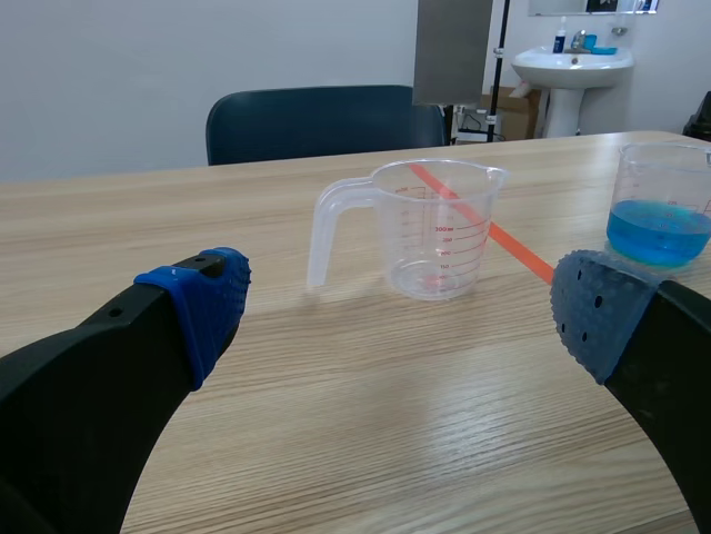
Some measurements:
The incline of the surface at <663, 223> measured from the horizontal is 78 deg.
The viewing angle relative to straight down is 60 deg.
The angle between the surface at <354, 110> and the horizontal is 59 deg.
